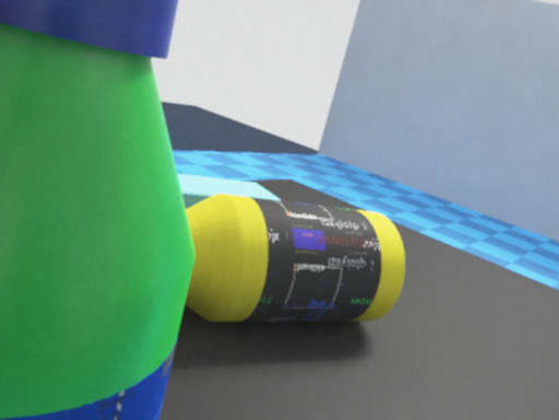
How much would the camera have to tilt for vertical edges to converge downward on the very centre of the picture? 75°
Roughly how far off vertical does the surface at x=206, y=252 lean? 23°
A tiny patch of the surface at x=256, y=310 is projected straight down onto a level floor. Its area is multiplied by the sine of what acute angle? 27°
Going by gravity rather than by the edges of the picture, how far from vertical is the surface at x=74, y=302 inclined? 24°
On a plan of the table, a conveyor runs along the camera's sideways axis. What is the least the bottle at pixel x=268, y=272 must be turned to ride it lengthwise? 26°
